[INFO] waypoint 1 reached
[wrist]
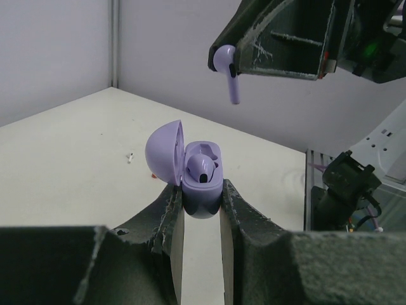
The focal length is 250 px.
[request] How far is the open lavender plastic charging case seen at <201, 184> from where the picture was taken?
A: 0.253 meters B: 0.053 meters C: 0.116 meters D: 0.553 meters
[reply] C
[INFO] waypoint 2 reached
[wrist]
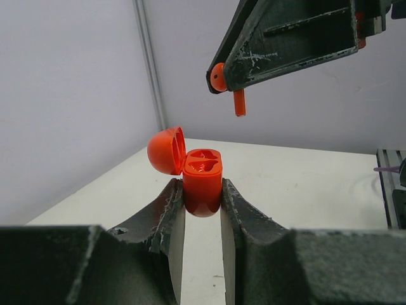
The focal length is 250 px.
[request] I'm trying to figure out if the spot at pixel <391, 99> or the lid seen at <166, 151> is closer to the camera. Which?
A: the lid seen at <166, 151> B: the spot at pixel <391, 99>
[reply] A
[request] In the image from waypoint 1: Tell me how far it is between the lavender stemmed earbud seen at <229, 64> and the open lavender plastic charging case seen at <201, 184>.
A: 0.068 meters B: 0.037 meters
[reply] A
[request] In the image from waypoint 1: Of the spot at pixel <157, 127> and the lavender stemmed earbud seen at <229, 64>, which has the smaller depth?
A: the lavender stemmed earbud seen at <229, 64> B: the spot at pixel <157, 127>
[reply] A
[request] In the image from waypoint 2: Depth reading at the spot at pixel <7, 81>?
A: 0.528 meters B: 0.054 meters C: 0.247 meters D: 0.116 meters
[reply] A
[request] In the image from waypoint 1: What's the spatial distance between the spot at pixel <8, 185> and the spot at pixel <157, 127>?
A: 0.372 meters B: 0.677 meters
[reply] A
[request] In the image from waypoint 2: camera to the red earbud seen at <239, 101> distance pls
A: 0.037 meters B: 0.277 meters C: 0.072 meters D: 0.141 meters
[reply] D
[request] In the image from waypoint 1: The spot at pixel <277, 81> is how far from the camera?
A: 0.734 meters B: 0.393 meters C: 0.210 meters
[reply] A
